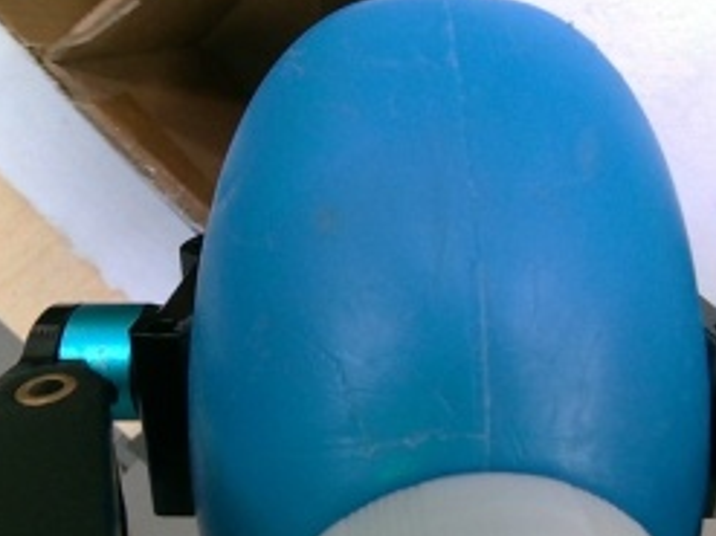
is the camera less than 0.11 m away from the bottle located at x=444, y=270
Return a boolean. true
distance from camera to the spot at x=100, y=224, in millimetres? Its depth is about 341 mm.
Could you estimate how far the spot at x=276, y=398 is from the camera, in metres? Roughly 0.066 m from the viewpoint.
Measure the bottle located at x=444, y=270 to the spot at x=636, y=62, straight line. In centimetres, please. I get 28.9 cm.
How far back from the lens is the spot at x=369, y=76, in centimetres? 7.6 cm, roughly.
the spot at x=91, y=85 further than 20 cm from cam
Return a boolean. false
